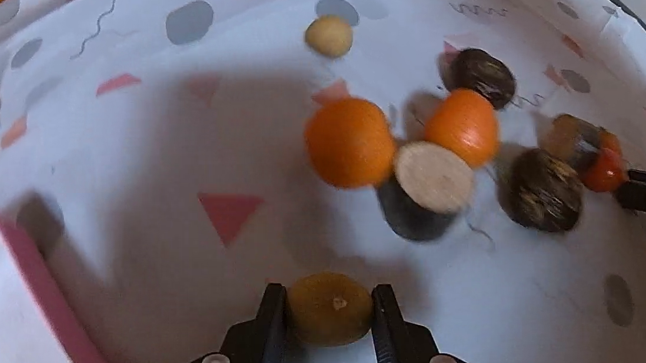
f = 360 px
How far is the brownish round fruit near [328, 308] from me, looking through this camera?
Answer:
10.8 centimetres
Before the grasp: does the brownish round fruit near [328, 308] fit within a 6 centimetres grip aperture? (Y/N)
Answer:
Y
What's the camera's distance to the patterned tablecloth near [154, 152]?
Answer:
15.2 centimetres
